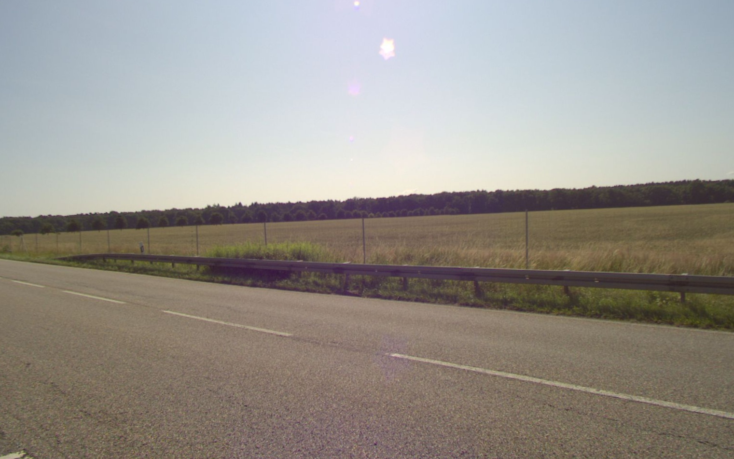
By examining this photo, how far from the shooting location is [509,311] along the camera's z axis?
388 inches

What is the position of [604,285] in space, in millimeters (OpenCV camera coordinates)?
(4488, 1023, 9366)

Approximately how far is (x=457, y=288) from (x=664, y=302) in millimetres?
4062

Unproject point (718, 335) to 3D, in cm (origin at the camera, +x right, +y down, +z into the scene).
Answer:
(527, 154, 751)

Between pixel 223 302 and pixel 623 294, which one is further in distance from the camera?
pixel 223 302

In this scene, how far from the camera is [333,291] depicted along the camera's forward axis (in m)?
13.0

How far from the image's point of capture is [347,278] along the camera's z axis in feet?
44.9

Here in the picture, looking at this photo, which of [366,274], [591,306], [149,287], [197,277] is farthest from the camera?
[197,277]

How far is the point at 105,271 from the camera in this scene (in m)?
22.4

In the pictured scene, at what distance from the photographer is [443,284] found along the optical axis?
1207 centimetres

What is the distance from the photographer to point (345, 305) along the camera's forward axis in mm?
10872

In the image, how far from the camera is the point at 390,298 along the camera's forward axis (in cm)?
1168

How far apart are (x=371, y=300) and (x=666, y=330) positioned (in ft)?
19.9

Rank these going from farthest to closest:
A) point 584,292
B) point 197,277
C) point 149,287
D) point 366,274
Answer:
point 197,277
point 149,287
point 366,274
point 584,292

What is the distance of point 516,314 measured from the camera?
9.49 meters

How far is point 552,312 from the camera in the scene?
30.8 ft

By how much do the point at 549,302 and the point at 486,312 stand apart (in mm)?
1246

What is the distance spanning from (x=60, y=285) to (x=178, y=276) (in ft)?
12.8

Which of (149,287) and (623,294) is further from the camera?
(149,287)

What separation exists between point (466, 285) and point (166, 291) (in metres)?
8.91

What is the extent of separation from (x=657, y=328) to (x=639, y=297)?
1.79m

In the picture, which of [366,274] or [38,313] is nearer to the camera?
[38,313]

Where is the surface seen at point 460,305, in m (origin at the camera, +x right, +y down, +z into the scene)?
(2.01, 1.60, 10.54)
